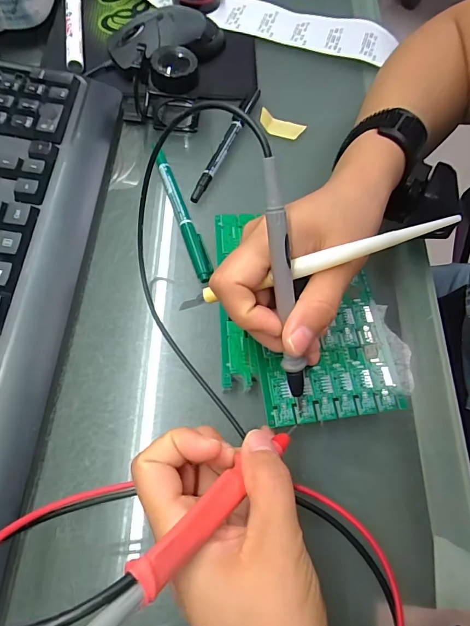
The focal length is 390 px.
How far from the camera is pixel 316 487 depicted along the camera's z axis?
249 millimetres

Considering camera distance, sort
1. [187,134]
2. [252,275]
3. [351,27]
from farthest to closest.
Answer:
[351,27] > [187,134] > [252,275]

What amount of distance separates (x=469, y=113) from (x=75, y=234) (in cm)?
34.0

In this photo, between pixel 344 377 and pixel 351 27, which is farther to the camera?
pixel 351 27

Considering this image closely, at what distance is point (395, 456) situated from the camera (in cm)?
25.9

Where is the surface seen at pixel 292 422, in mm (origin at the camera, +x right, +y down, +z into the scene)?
(35, 66, 238)

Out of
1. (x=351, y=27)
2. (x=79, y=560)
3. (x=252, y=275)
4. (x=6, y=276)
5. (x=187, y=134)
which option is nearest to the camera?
(x=252, y=275)

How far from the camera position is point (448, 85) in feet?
0.98

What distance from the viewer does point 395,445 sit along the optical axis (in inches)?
10.31

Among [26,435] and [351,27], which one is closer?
[26,435]

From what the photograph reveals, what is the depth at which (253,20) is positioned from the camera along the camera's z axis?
0.42m

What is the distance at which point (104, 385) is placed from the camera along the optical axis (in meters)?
0.26

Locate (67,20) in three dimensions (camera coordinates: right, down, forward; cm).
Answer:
(-16.8, -29.4, 39.5)

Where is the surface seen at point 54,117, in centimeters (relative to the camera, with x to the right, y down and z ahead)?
(-14.6, -15.8, 31.8)

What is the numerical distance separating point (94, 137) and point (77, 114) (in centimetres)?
2.2

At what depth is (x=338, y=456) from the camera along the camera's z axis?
0.26 metres

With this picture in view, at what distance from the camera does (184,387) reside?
0.27 metres

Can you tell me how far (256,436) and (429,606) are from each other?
0.499 ft

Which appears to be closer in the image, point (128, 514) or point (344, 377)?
point (128, 514)

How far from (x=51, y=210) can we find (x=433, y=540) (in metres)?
0.34

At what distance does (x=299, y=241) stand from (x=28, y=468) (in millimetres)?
205

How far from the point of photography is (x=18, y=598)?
220mm

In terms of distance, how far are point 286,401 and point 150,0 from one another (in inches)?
17.77
